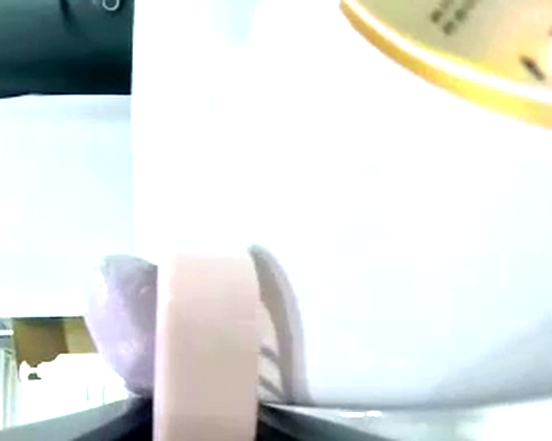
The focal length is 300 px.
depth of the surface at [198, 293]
8.0cm

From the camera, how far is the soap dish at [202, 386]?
7.0cm

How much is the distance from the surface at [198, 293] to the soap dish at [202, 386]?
2.6cm

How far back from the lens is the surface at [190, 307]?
7.8cm

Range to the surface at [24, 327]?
91.0cm

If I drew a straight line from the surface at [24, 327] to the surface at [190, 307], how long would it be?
137.8cm

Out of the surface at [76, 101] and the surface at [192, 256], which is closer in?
the surface at [192, 256]

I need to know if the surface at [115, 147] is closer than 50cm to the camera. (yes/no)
yes

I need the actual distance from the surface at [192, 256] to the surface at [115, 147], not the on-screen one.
27.6cm

